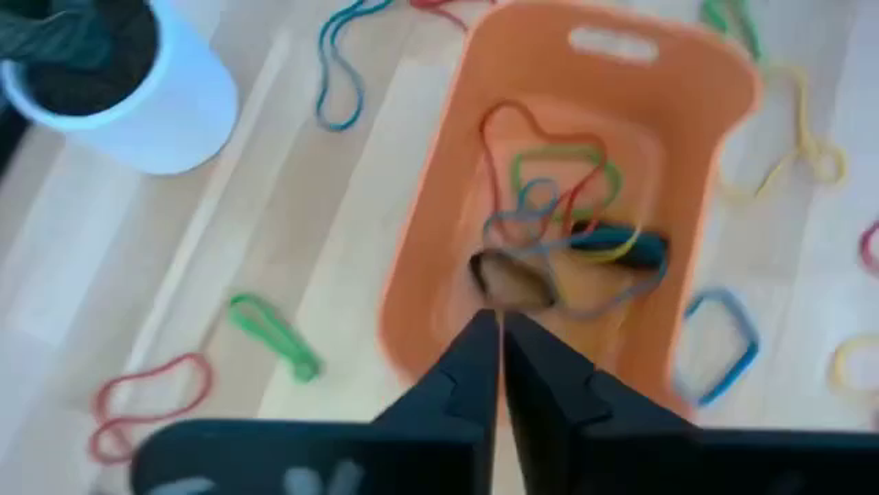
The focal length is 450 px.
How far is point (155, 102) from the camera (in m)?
0.242
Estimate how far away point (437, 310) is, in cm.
27.2
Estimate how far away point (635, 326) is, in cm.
25.7
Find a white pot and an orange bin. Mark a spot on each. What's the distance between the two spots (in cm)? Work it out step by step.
White pot: pixel (162, 131), depth ≈ 26.1 cm
Orange bin: pixel (629, 77), depth ≈ 25.2 cm
Difference in the image plane ≈ 27.4 cm
Depth difference = 26.1 − 25.2 = 0.9 cm
Total distance = √(difference in the image plane² + depth difference²) = √(27.4² + 0.9²) = 27.4 cm
